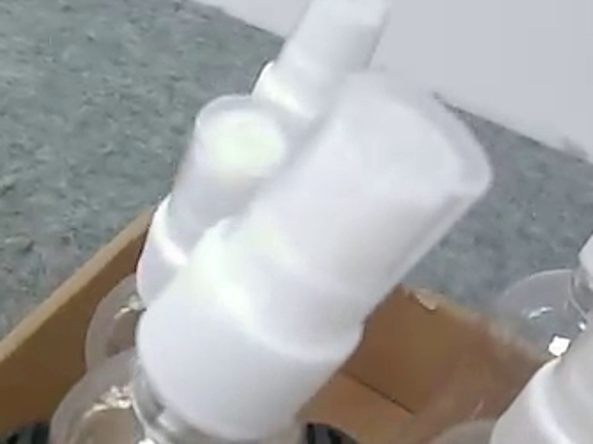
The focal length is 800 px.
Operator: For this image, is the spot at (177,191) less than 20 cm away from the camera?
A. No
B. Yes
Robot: B
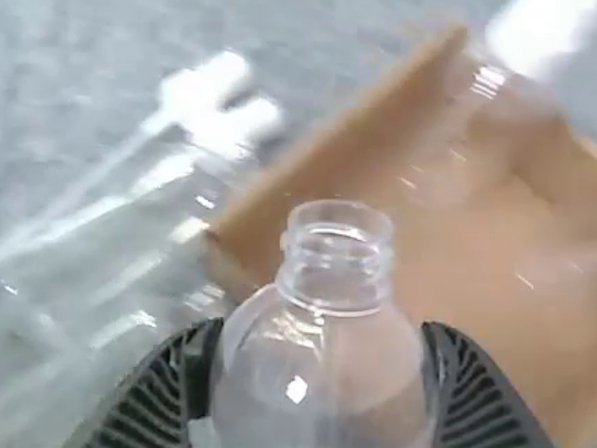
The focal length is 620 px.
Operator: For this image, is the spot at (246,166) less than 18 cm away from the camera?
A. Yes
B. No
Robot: B
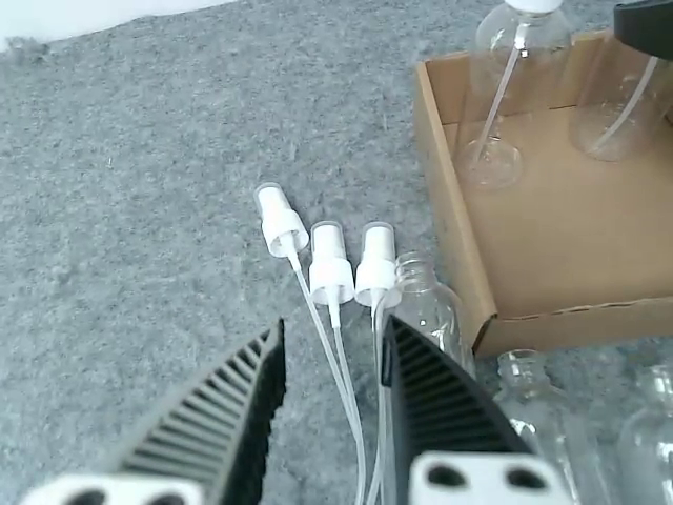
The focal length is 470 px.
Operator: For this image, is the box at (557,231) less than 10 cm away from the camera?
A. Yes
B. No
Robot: B
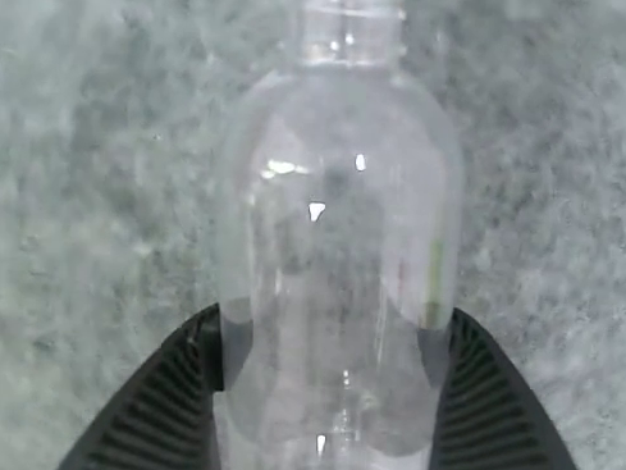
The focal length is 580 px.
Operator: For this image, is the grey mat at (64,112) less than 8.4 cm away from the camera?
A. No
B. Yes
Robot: A
